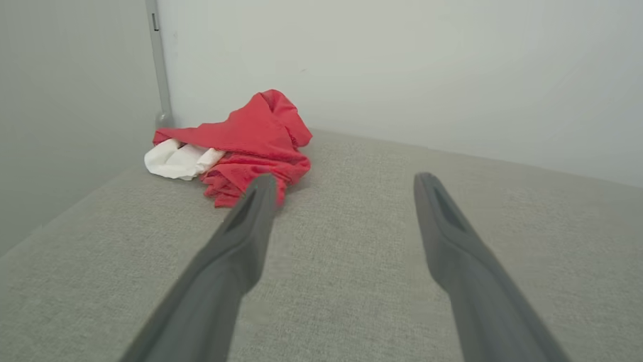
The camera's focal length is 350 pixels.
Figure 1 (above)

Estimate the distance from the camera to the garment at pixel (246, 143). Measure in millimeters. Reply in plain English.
Its depth is about 380 mm.
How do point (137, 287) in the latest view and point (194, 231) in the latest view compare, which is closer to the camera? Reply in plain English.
Point (137, 287) in the latest view sits closer.
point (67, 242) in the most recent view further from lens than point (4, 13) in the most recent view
No
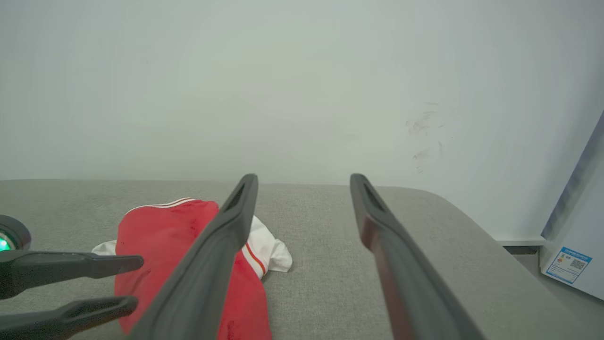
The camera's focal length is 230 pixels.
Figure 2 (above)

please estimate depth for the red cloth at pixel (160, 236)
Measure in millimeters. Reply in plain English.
About 260 mm.
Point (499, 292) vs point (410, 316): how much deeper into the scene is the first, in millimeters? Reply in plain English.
It's 213 mm farther away.
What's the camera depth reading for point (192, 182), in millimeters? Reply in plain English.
It's roughly 501 mm from the lens.
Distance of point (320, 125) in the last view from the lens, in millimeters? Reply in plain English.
The camera is 634 mm from point (320, 125) in the last view.
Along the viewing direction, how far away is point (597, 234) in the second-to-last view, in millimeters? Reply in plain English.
It's about 332 mm away.
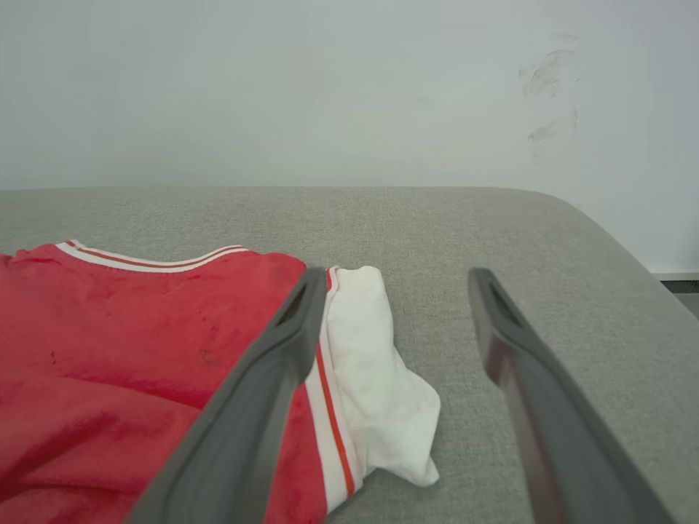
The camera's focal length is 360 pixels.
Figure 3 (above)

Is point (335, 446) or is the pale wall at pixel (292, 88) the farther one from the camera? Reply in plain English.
It's the pale wall at pixel (292, 88).
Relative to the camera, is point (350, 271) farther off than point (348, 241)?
No
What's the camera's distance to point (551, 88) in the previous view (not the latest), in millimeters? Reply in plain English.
597 mm from the camera.
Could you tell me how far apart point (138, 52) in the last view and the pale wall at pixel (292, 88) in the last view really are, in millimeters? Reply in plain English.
Somewhere around 212 mm.
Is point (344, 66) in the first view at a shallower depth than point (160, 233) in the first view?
No
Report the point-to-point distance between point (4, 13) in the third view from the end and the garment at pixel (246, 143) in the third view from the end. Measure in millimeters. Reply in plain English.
My estimate is 435 mm.
